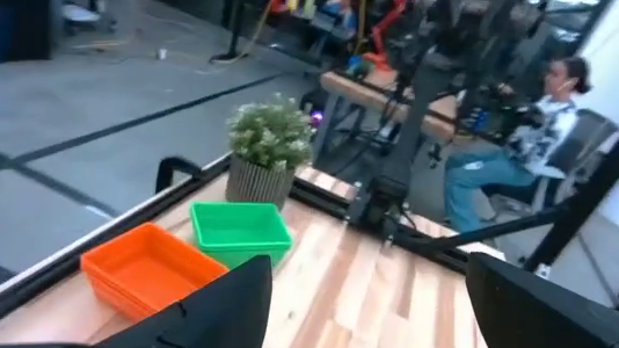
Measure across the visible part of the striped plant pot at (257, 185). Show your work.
True size ≈ 12.9 cm
Opposite edges: (228, 177), (289, 193)
Size in the image = √((289 - 228)² + (193 - 177)²) = 63 px
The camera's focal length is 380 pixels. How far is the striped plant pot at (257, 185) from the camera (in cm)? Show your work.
Depth = focal length · true size / size in the image = 380 · 12.9 / 63 = 77.8 cm
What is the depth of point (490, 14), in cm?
49.0
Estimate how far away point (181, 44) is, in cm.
464.3
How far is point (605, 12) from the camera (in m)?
3.754
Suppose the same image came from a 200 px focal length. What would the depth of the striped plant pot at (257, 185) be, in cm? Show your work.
Depth = focal length · true size / size in the image = 200 · 12.9 / 63 = 41.0 cm
